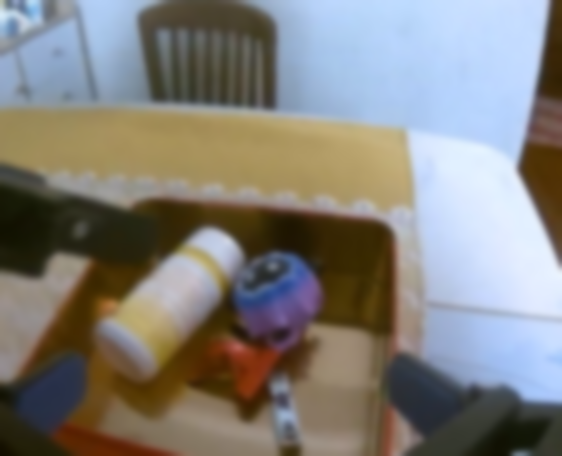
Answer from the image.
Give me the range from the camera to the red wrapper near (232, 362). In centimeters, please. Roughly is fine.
It's 26cm away.
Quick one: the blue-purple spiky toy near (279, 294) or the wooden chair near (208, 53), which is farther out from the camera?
That's the wooden chair.
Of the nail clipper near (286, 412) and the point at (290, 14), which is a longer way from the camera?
The point at (290, 14) sits farther back.
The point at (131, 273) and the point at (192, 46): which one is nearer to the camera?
the point at (131, 273)
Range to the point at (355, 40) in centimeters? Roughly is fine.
About 114cm from the camera.
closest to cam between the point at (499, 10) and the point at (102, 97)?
Pretty sure it's the point at (499, 10).
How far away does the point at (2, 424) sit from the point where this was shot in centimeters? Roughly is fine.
It's about 6cm away.
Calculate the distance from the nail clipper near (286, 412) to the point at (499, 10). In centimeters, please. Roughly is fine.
It's about 114cm.
